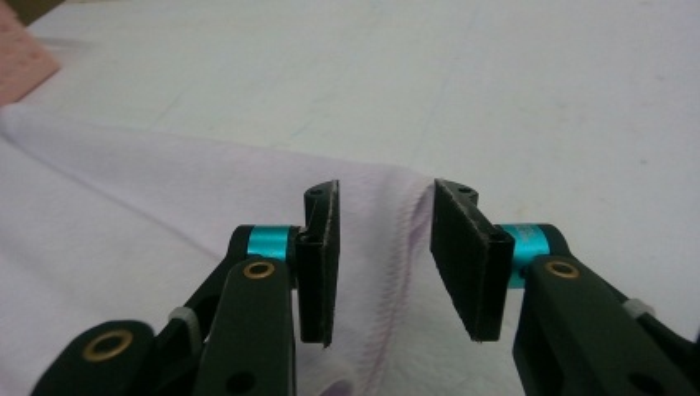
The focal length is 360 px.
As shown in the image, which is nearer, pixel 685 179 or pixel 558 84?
pixel 685 179

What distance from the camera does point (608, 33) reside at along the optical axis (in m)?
0.193

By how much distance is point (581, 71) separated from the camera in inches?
7.21

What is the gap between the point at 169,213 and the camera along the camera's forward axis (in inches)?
8.11

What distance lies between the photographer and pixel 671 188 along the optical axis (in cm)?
13.7

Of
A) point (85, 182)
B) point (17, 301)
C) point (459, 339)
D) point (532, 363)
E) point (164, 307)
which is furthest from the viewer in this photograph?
point (85, 182)

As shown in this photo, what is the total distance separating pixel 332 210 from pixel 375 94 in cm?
14.7

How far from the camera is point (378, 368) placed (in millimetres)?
128

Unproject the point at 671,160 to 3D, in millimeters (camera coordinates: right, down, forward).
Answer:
(129, -15, 143)

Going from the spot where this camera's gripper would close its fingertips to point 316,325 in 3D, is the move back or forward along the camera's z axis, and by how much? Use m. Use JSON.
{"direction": "back", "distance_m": 0.035}

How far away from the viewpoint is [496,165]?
16.5 centimetres

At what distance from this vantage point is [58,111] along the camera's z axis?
1.091 feet

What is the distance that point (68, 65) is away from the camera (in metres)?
0.398

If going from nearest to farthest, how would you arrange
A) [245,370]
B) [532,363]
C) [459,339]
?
[245,370] < [532,363] < [459,339]

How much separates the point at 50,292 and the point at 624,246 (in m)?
0.276

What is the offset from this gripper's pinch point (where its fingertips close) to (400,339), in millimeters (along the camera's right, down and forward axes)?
(10, 46, 20)

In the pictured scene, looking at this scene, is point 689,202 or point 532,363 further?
point 689,202

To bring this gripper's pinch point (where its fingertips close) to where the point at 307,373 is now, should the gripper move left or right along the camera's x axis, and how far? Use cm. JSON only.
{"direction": "left", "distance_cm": 2.2}

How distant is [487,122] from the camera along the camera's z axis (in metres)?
0.180

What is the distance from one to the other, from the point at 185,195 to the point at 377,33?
170 millimetres

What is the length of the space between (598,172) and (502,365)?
0.296ft

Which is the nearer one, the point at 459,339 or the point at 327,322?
the point at 327,322

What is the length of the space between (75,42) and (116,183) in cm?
33.2

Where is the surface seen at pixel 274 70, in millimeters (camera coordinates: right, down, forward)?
(-55, -95, 266)

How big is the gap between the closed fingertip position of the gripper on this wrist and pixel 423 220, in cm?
3.7

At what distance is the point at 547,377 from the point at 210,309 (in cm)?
6.2

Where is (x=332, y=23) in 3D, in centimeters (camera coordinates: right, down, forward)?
(-1.3, -13.7, 28.2)
